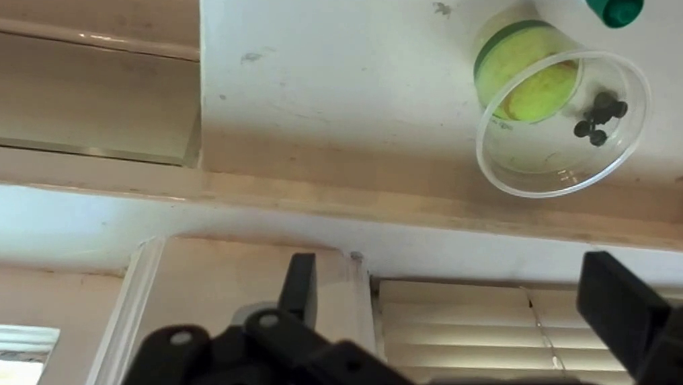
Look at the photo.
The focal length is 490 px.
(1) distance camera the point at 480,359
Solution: I'd estimate 14.0 in.
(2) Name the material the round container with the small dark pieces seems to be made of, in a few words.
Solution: Clear plastic, it seems.
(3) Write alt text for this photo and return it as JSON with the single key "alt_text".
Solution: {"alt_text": "A clear round container holding a few small dark pieces, beside a yellow-green item on a pale surface, with window blinds and black gripper fingers in view."}
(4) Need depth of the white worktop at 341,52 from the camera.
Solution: 14.0 in, roughly.
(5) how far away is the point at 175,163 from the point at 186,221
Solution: Just about 3.5 in.
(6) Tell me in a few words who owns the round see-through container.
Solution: Can't tell from the photo.
